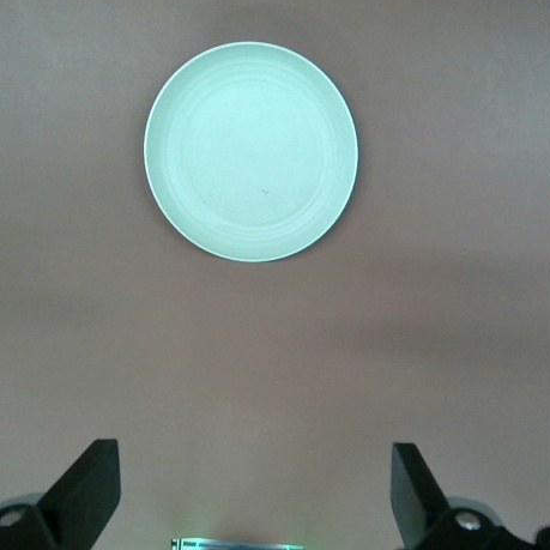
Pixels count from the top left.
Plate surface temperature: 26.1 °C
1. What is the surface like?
It is a plain, smooth, greyish-brown surface.
2. Vertical offset of the green plate at column 249, row 151 w.r.t. gripper axis, gripper frame.
up: 16.3 cm
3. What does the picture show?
A round, pale mint-green plate lies on a plain greyish-brown surface, with two dark gripper fingers at the bottom corners and part of a shiny, green-tinted object at the bottom edge.
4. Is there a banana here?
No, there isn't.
5. Quick check: fingertips to the green plate at column 249, row 151, along the approach axis, how far?
approx. 36.7 cm
6. Is the green plate at column 249, row 151 found on the right side of the jaws from the camera's view? (Y/N)
N
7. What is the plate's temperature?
The plate's surface temperature is 26.1 °C.
